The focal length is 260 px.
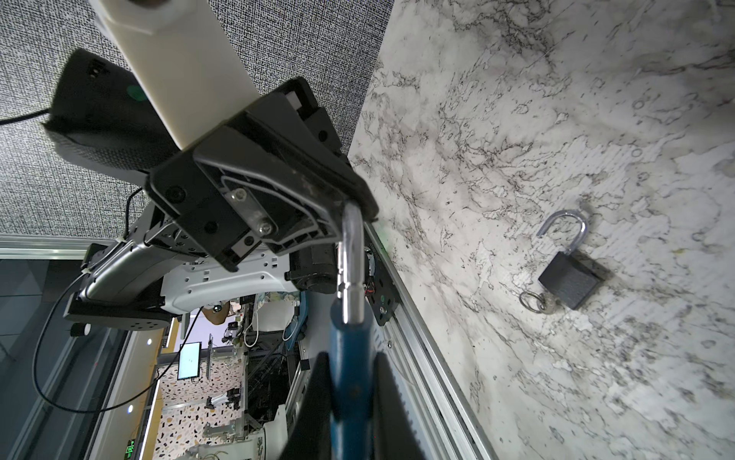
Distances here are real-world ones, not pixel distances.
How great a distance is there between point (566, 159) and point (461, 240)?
122mm

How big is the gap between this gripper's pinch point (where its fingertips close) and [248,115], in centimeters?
11.0

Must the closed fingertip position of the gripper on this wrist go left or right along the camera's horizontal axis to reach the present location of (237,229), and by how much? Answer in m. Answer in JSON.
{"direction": "left", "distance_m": 0.065}

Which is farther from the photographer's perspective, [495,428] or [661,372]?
[495,428]

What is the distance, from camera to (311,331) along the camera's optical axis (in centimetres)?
77.5

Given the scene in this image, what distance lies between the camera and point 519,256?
0.239m

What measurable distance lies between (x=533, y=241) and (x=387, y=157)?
280 mm

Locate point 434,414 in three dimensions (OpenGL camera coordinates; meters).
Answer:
(0.096, -0.223, -0.315)

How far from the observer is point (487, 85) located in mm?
282

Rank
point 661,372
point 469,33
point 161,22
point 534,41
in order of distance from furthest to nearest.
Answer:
point 469,33 → point 534,41 → point 661,372 → point 161,22

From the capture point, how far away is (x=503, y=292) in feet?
0.817

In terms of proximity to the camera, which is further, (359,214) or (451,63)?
(451,63)

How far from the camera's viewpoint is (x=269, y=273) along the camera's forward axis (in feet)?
1.260

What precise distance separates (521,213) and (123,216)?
784mm

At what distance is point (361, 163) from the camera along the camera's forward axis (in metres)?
0.556

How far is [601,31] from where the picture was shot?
196 mm

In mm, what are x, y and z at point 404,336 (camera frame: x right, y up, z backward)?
(71, -161, -381)

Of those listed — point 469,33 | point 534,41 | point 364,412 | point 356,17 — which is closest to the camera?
point 364,412

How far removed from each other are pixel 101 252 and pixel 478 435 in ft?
1.659

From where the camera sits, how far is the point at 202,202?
0.126 metres

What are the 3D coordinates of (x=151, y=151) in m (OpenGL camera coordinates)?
(-0.136, 0.043, -0.170)

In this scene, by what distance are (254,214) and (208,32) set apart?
0.079 metres

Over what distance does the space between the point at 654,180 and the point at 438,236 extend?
19.5cm

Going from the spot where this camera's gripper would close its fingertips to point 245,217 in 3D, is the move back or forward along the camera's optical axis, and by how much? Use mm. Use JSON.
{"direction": "forward", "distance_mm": 40}

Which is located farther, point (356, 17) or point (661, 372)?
point (356, 17)

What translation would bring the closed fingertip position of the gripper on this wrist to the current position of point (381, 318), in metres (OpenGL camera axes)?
(0.042, -0.101, -0.331)

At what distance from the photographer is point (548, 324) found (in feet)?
0.702
